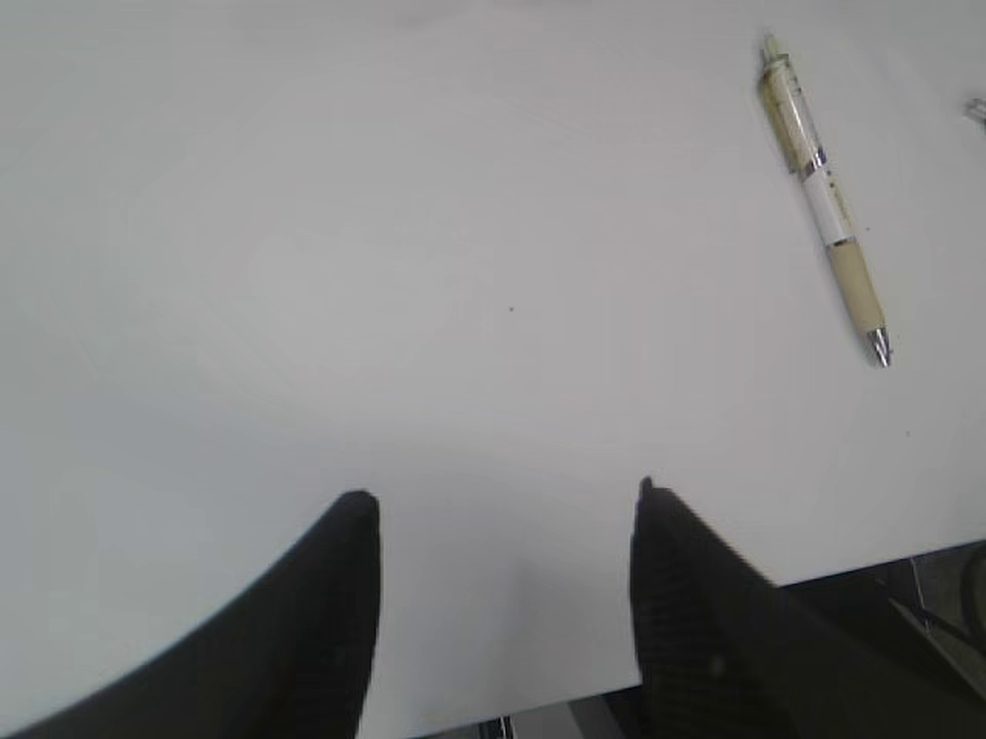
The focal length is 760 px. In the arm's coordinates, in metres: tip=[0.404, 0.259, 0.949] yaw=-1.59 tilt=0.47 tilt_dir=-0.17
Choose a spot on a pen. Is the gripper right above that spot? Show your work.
Pen: pixel (781, 96)
Going straight down, the gripper lands at: (465, 466)
Gap right in the picture ≈ 0.131 m
Gap up in the picture ≈ 0.157 m
Picture right, in the arm's axes = (cos(yaw), sin(yaw)) = (cos(-1.59), sin(-1.59)) = (-0.019, -1.000)
Picture up, in the arm's axes = (-sin(yaw), cos(yaw)) = (1.000, -0.019)
Move = gap right × picture right + gap up × picture up = 0.131 × (-0.019, -1.000) + 0.157 × (1.000, -0.019) = (0.155, -0.134) m
New position = tip + move = (0.404, 0.259) + (0.155, -0.134) = (0.559, 0.125) m
Length of the move = √(0.155² + (-0.134)²) = 0.205 m
Lined up (within 0.02 m)? 0.205 ≥ 0.02, so no
